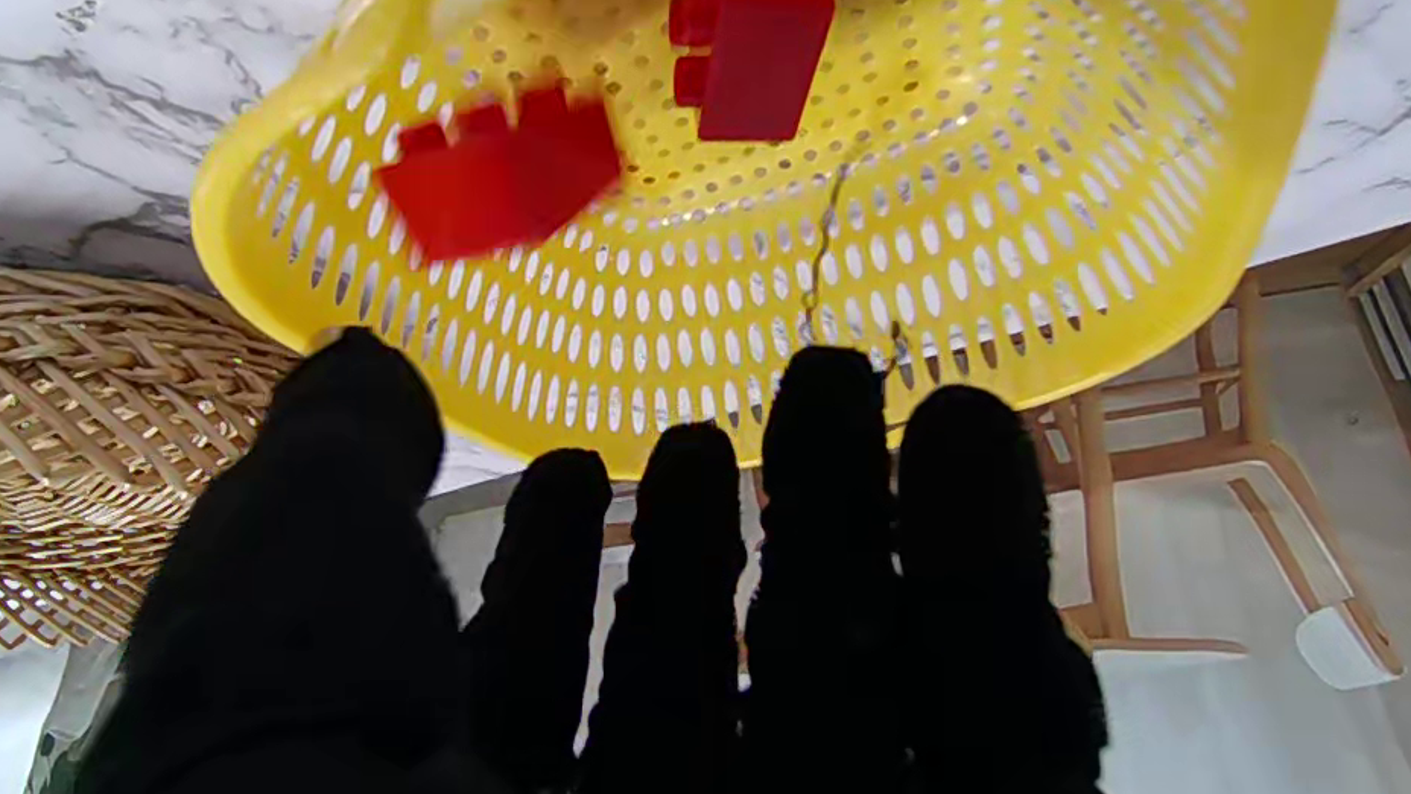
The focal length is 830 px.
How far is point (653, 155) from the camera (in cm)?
21.2
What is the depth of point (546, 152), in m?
0.169
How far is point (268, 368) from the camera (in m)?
0.259
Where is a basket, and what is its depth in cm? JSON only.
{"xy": [1048, 128], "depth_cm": 18.6}
